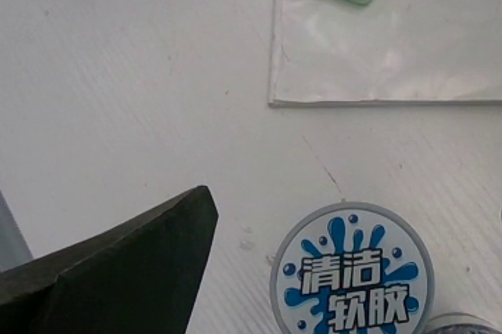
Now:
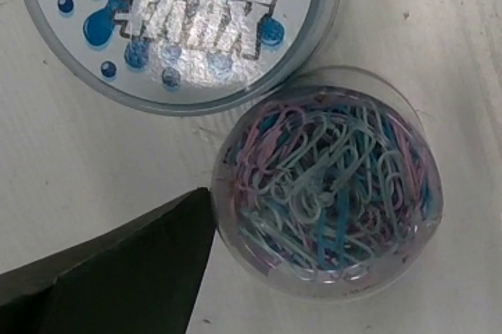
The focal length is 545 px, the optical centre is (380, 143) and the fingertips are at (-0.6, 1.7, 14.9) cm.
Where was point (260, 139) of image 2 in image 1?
out of view
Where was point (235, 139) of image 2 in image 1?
out of view
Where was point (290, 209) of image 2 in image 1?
out of view
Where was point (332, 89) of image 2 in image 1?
[445, 328]
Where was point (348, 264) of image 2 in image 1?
out of view
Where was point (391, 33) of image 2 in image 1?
[463, 284]
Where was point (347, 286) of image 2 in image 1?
out of view
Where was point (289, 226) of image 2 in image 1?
out of view
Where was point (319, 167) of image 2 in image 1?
out of view
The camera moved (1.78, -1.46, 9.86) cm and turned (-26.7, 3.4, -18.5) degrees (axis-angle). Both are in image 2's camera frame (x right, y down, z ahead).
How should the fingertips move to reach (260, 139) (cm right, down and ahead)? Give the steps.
Match in image 1: out of view, so can't triangulate
Depth by eye ≈ 14.1 cm
Right of the camera = (x − centre x) × depth ÷ focal length = (260 − 380) × 14.1 ÷ 545 = -3.1 cm
Down from the camera = (y − centre y) × depth ÷ focal length = (139 − 143) × 14.1 ÷ 545 = -0.1 cm
Offset = (right, down, depth) − fingertips = (-3.1, -0.1, 14.1) − (-0.6, 1.7, 14.9) = (-2.5, -1.8, -0.8) cm
Between the fingers? maybe
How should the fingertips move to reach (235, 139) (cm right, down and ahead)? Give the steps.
Match in image 1: out of view, so can't triangulate
Depth by eye ≈ 14.1 cm
Right of the camera = (x − centre x) × depth ÷ focal length = (235 − 380) × 14.1 ÷ 545 = -3.8 cm
Down from the camera = (y − centre y) × depth ÷ focal length = (139 − 143) × 14.1 ÷ 545 = -0.1 cm
Offset = (right, down, depth) − fingertips = (-3.8, -0.1, 14.1) − (-0.6, 1.7, 14.9) = (-3.2, -1.8, -0.8) cm
Between the fingers? maybe
